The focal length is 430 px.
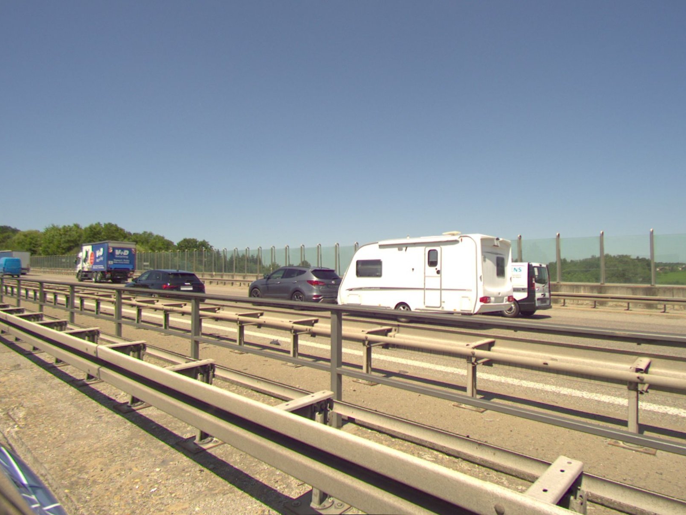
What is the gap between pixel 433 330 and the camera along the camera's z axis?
11084mm

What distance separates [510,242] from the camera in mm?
10502

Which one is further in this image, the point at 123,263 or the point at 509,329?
the point at 123,263

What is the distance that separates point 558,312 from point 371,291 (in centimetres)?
612

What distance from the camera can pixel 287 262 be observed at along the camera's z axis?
1438 inches

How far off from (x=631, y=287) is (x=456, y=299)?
12.8 m

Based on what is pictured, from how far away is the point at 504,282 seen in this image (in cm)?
1055

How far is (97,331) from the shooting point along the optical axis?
9.00m

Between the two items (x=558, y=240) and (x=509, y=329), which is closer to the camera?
(x=558, y=240)

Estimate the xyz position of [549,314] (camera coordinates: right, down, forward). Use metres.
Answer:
(4.78, 1.29, 9.76)

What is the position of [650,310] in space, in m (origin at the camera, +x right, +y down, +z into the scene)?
(13.50, 2.26, 18.40)

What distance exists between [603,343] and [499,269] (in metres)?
2.76

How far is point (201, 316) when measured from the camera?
7406mm

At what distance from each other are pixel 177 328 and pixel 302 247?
25.6 metres

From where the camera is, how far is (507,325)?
11.2 m

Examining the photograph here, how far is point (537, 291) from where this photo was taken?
9993 millimetres

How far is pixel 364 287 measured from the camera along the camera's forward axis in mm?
14265

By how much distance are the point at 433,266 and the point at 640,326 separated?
21.6 feet

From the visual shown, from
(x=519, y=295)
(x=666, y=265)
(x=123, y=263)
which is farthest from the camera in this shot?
(x=123, y=263)

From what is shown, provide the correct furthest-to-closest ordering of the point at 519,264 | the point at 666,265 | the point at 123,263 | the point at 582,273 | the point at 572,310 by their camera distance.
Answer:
the point at 123,263 → the point at 666,265 → the point at 519,264 → the point at 582,273 → the point at 572,310

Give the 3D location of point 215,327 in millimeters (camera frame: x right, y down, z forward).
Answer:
(-3240, 1728, 11006)

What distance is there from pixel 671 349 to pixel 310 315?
10212 millimetres
